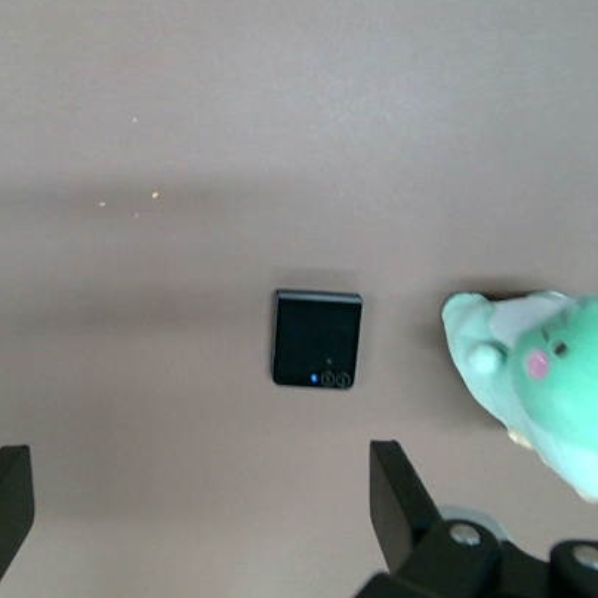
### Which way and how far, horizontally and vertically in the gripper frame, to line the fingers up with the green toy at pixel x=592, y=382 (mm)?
Right 206 millimeters / down 33 millimeters.

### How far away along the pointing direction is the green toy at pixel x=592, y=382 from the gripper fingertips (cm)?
14.3 centimeters.

